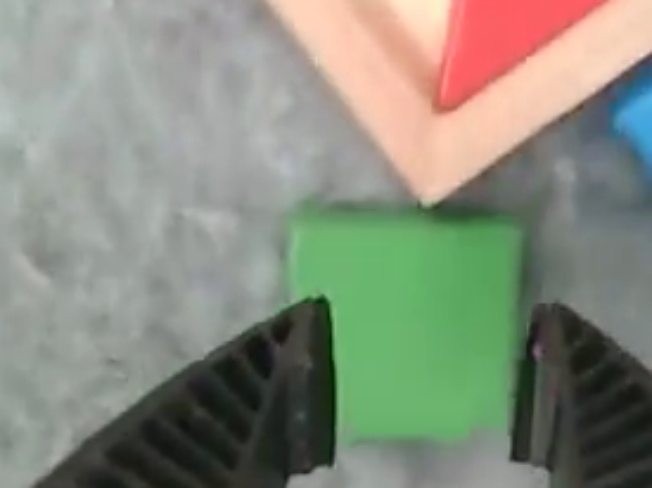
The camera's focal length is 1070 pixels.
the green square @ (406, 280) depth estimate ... 164 millimeters
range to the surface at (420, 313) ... 165 millimeters
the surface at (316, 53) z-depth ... 154 millimeters
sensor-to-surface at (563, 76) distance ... 154 millimeters
